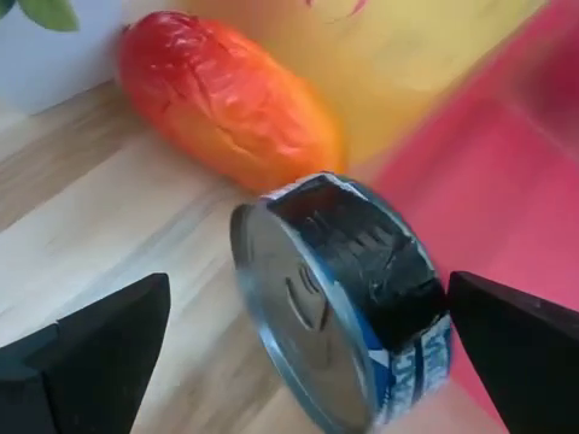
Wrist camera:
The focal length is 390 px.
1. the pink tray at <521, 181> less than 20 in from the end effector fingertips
Yes.
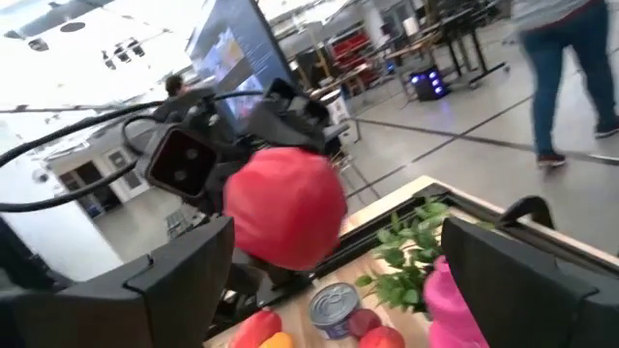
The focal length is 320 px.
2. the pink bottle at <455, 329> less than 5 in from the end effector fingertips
No.
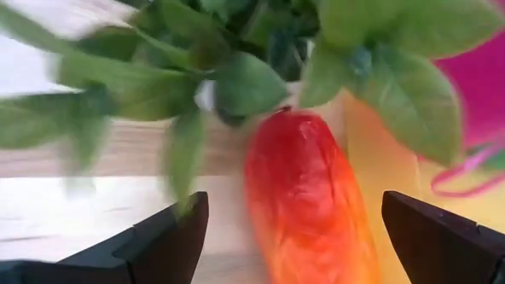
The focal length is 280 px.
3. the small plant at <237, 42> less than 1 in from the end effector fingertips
No.
